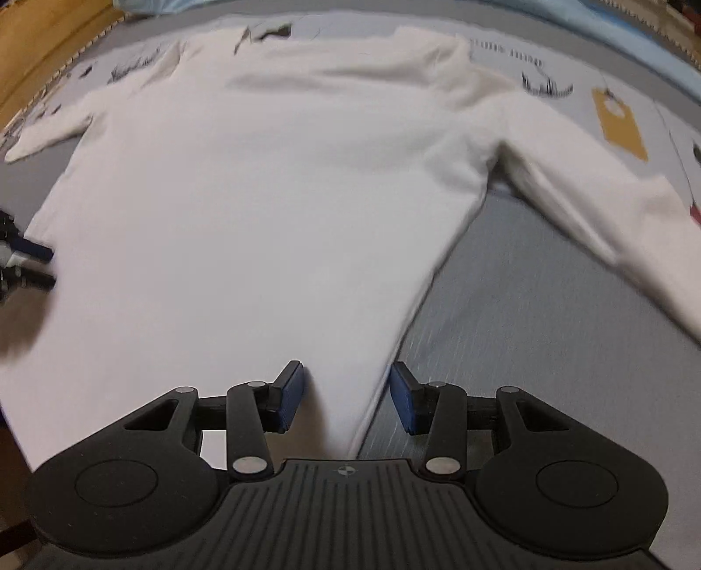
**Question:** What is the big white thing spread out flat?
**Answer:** It looks like a white long-sleeved shirt.

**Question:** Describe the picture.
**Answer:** A black gripper is over a white long-sleeved garment laid out on a grey cloth with a printed border, with part of another dark gripper at the left edge.

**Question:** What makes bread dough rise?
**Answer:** Yeast.

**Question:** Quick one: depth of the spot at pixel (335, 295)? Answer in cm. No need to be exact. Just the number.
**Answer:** 18

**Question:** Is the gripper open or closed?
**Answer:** The gripper at the bottom is open, with a gap between its fingers.

